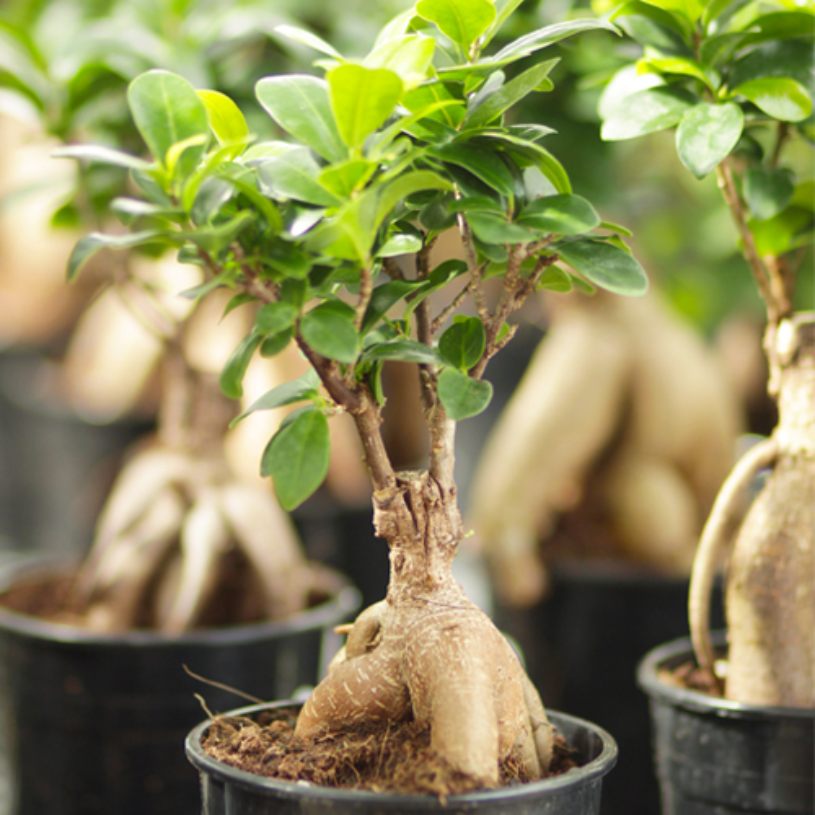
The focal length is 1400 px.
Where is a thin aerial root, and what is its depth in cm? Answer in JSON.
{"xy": [721, 541], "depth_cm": 47.2}
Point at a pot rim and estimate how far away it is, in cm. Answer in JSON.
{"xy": [396, 799], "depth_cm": 34.3}
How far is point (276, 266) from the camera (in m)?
0.358
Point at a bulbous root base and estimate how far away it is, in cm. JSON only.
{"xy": [437, 687], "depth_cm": 37.1}
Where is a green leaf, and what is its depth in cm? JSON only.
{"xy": [546, 39], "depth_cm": 38.1}
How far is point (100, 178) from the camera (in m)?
0.629
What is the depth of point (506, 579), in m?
0.694
